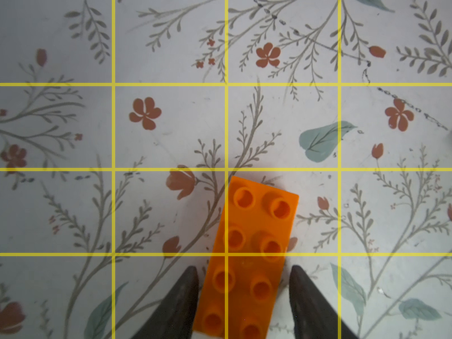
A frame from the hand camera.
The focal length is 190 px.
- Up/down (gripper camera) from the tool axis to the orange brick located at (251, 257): Up
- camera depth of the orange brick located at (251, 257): 3.1 inches
